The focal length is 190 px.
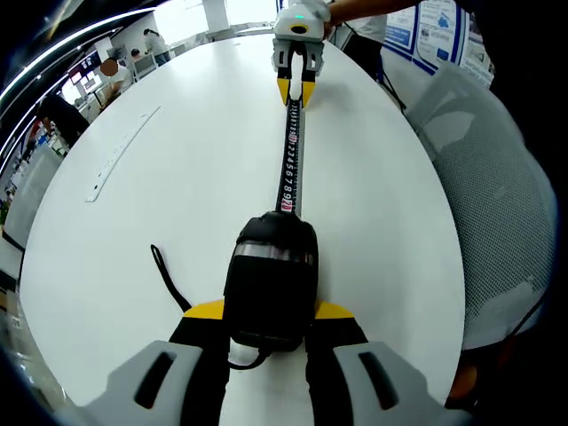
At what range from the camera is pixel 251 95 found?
351 millimetres

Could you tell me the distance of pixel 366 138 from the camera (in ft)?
0.811

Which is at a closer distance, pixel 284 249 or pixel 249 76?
pixel 284 249

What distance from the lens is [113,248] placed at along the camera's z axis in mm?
202

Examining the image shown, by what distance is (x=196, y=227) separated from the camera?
20.2 cm

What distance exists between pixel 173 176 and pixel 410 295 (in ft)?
1.106

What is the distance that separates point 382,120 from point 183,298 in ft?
1.345

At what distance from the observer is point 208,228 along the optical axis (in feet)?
0.655

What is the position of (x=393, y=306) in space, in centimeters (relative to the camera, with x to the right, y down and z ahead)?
(11.4, 8.2, 13.9)

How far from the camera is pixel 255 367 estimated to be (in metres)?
0.127

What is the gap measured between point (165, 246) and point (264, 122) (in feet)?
0.789

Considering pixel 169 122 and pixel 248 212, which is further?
pixel 169 122

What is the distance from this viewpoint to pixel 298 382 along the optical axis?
0.389 feet

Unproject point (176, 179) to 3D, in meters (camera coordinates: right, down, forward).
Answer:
(-0.142, -0.059, 0.244)

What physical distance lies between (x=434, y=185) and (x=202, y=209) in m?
0.319

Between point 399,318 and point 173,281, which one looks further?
point 173,281

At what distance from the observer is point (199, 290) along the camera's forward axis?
16.7cm

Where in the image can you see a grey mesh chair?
(497, 177)
